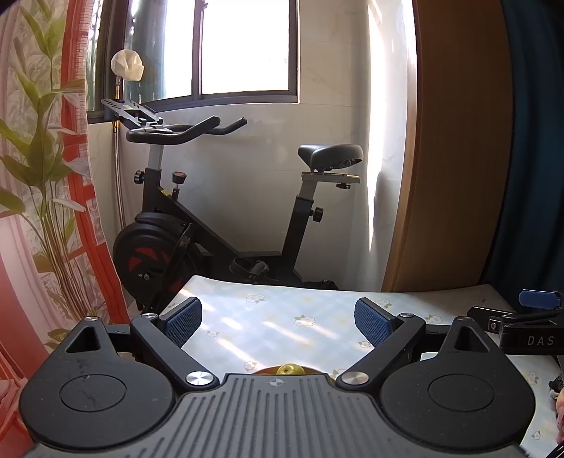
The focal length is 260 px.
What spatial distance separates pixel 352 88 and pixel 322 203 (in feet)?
1.753

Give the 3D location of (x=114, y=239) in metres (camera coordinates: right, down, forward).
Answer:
(-0.814, 0.006, 1.137)

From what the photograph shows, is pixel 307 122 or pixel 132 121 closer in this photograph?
pixel 132 121

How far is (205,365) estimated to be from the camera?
419 millimetres

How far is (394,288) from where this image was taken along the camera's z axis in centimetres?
64.4

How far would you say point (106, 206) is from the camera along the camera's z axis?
1076 mm

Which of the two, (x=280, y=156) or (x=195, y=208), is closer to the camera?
(x=280, y=156)

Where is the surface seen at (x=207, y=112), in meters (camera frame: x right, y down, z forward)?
(-0.307, -0.553, 1.037)

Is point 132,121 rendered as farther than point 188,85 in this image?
No

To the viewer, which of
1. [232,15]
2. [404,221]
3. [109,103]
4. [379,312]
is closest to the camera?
[379,312]

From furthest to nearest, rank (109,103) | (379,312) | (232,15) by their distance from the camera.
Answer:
(232,15) → (109,103) → (379,312)

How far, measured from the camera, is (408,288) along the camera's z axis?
2.090 feet

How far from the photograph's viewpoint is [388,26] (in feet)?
1.739

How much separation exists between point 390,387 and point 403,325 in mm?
36

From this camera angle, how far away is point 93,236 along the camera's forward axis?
0.648 m

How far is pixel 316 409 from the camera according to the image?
50 mm

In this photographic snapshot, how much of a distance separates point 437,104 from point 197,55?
1124mm

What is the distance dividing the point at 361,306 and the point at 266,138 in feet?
3.452

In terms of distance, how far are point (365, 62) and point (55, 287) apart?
128.6 cm

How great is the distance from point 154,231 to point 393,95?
952mm

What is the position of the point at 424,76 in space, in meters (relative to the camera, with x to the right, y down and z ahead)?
(0.317, -0.349, 0.423)

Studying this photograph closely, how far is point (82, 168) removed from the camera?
57.8 centimetres

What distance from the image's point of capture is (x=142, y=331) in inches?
3.08
